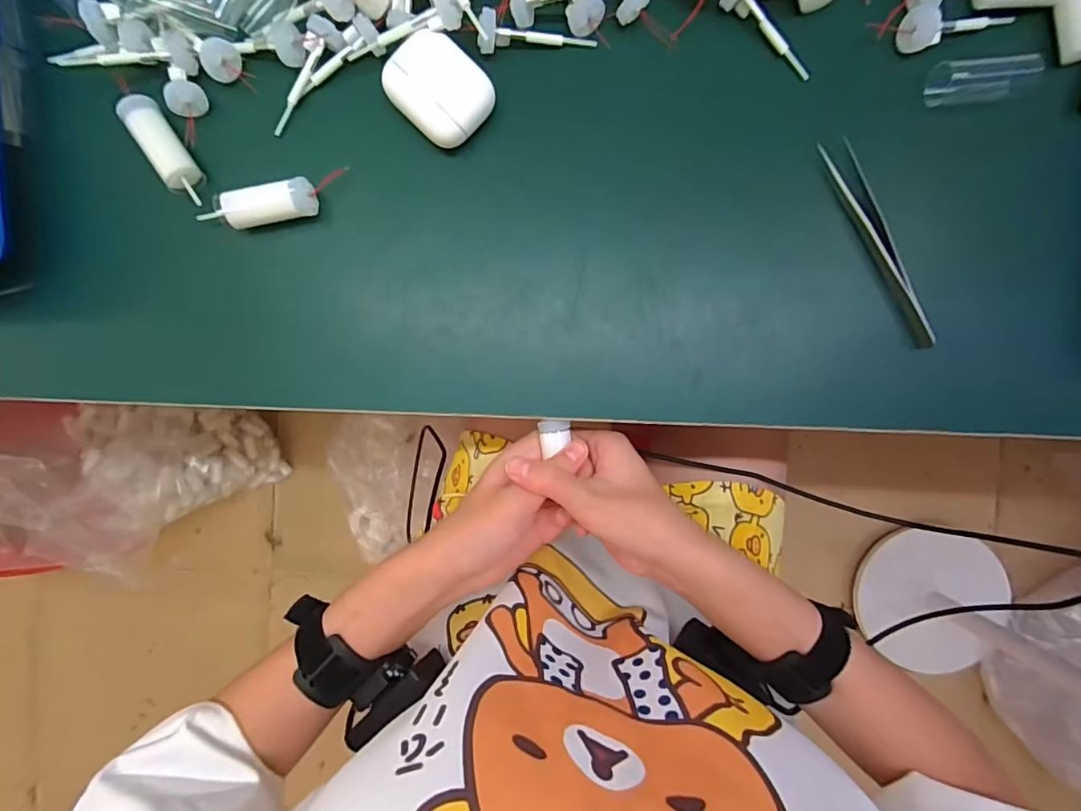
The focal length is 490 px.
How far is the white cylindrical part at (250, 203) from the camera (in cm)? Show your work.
Opposite edges: (195, 217), (316, 194)
Physical size ≈ 7.2 cm
Size in the image = √((316 - 195)² + (217 - 194)²) = 123 px
Depth = focal length · physical size / size in the image = 490 · 7.2 / 123 = 28.7 cm
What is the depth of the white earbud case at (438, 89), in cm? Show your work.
Opposite edges: (398, 47), (479, 127)
Physical size ≈ 6.4 cm
Size in the image = √((479 - 398)² + (127 - 47)²) = 114 px
Depth = focal length · physical size / size in the image = 490 · 6.4 / 114 = 27.5 cm
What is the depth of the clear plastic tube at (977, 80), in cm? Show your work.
Opposite edges: (924, 84), (1043, 73)
Physical size ≈ 6.6 cm
Size in the image = √((1043 - 924)² + (84 - 73)²) = 120 px
Depth = focal length · physical size / size in the image = 490 · 6.6 / 120 = 26.9 cm
